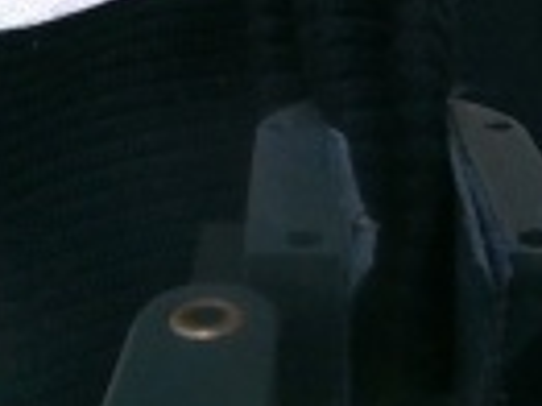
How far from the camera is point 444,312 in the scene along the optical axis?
0.09 metres

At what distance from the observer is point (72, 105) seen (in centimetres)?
15.8

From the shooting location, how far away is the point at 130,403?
0.206 feet

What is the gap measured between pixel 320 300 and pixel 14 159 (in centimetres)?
9.5

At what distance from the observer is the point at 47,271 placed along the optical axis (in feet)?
0.50

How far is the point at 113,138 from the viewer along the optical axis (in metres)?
0.15

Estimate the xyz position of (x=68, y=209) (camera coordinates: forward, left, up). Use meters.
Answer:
(0.154, 0.034, -0.001)

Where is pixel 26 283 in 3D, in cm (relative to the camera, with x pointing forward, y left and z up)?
(15.3, 4.1, -1.3)

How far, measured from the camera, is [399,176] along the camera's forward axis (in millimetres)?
93

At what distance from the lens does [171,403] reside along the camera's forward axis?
63 millimetres

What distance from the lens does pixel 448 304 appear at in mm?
93

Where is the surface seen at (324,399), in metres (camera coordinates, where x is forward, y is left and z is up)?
(0.079, -0.005, -0.017)

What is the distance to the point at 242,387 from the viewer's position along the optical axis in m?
0.07
